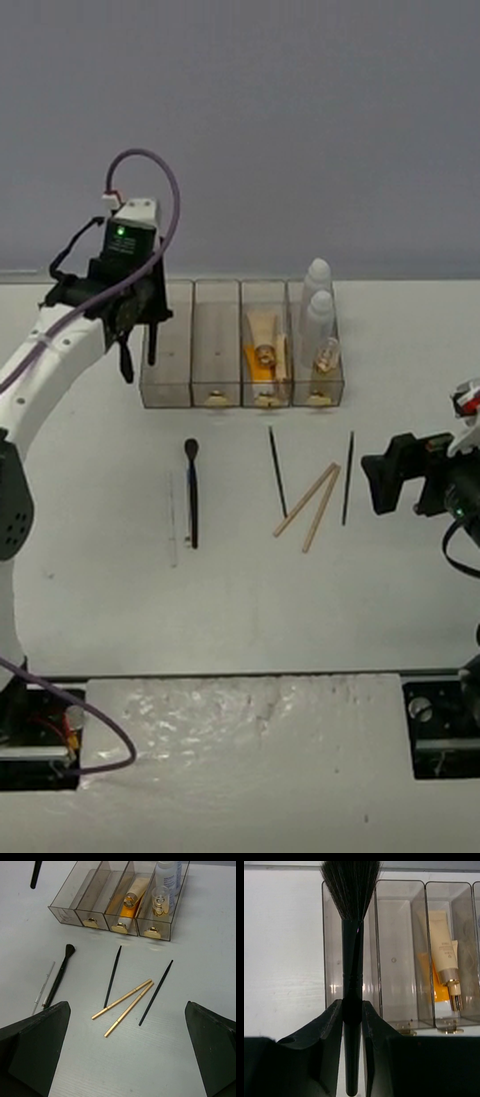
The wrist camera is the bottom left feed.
Measured at the fingertips, my distance to the black brush at column 59, row 976 is 0.35 m.
Relative to the jaws, the side-to-side position of the thin pale stick at column 42, row 990 is 0.20 m left.
The forward distance from the fingertips along the gripper's axis to the thin pale stick at column 42, row 990 is 0.20 m.
